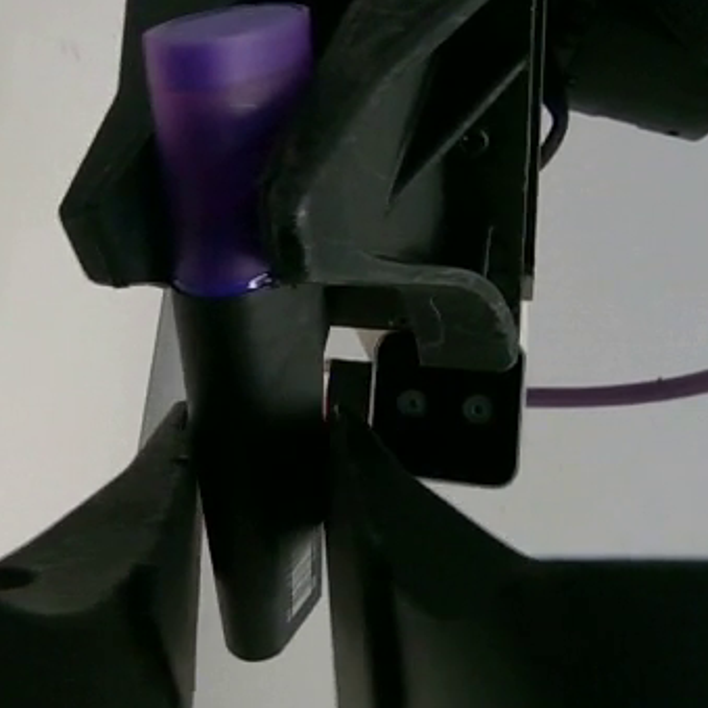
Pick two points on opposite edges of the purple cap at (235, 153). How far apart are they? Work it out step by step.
Actual span ≈ 3.5 cm
Edge pixels: (224, 8), (246, 292)
Apparent span = √((246 - 224)² + (292 - 8)²) = 285 px
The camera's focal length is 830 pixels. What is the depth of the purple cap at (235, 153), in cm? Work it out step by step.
Depth = focal length · actual span / apparent span = 830 · 3.5 / 285 = 10.2 cm
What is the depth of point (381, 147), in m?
0.110
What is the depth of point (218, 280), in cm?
10.5
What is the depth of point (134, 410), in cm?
67.6
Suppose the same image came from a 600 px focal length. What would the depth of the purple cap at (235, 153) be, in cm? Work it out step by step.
Depth = focal length · actual span / apparent span = 600 · 3.5 / 285 = 7.4 cm
